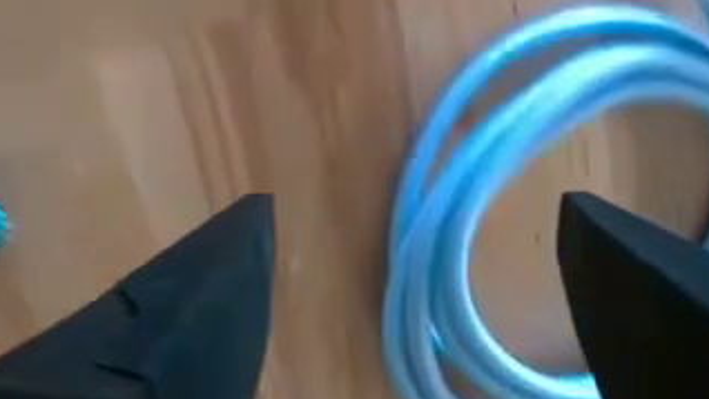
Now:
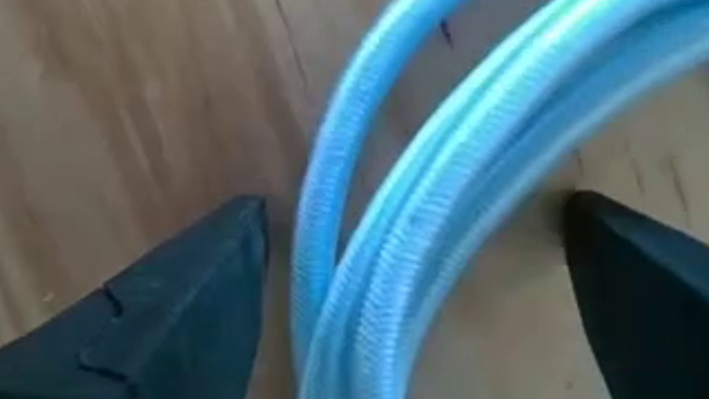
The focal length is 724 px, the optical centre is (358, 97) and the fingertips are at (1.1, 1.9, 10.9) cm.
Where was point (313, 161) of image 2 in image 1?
[420, 142]
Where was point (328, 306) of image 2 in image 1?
[419, 218]
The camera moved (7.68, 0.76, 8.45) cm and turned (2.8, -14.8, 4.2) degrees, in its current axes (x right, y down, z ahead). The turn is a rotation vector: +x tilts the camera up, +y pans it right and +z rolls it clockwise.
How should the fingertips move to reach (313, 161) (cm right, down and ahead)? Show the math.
In image 1: (420, 142)
Lens distortion: small
With the camera's turn undone = (420, 142) rotated by (-2.8, 14.8, -4.2) degrees = (623, 169)
Disparity in x = 623 - 313 = 310 px
Pixels from centre = 623 - 358 = 265 px
Depth = (focal length * move right - pixels from centre * move ahead) / disparity = (724 * 7.68 - 265 * 8.45) / 310 = (5560.32 - 2239.25) / 310 = 3321.07 / 310 = 10.7 cm
Right of the camera = (x - centre x) * depth / focal length = (313 - 358) * 10.7 / 724 = -0.7 cm
Down from the camera = (y - centre y) * depth / focal length = (161 - 97) * 10.7 / 724 = 0.9 cm
From the fingertips = (right, down, depth) - fingertips = (-0.7, 0.9, 10.7) - (1.1, 1.9, 10.9) = (-1.8, -1.0, -0.2) cm
Would closing now pinch that exact spot? yes
